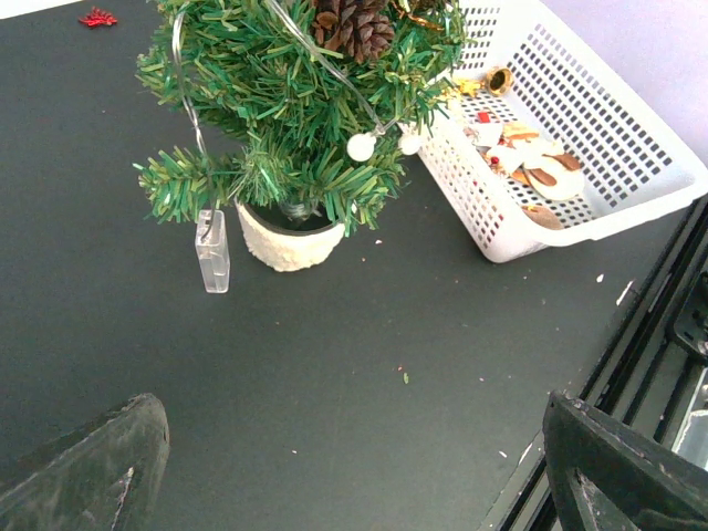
[request] So, the white ball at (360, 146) or the pot at (285, 249), which would you say is closer to the gripper's fingertips?
[reply] white ball
[request] Hey, in this wrist-cam shot, is the tree down or up from the pot at (285, 249)?
[reply] up
[request] which way do i move the gripper sideways to get away from the tree?
[reply] right
[request] Depth relative to the camera, the pot at (285, 249) vs the tree: closer or farther?
[reply] farther
